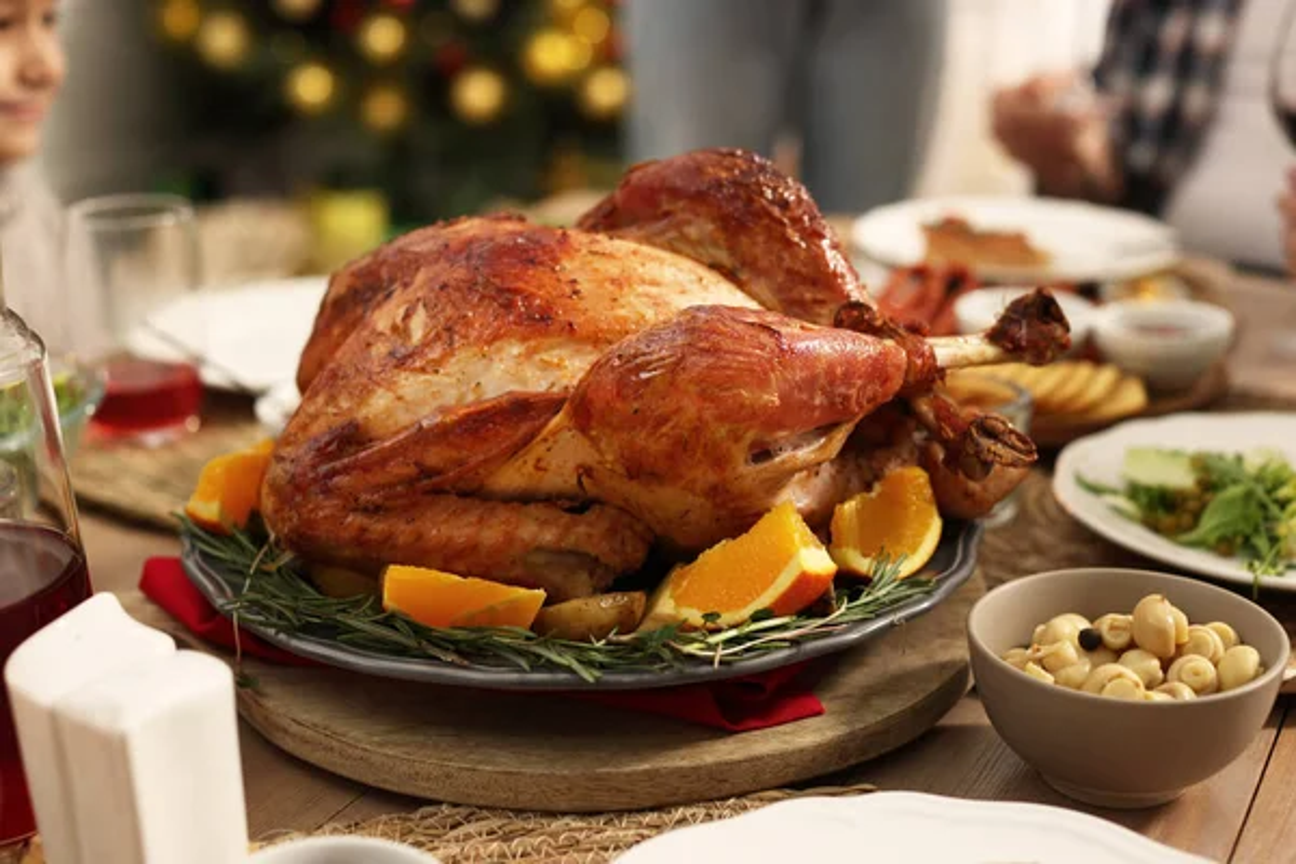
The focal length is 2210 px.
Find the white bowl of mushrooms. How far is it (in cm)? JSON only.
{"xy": [1124, 679], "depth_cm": 94.7}
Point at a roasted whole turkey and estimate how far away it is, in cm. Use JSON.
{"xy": [618, 389], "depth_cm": 99.4}
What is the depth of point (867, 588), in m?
1.04
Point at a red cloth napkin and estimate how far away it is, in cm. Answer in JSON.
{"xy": [666, 700], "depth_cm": 101.5}
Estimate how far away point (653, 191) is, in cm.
116.7
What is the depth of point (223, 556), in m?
1.10
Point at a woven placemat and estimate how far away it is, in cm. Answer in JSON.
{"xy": [549, 828], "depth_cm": 96.0}
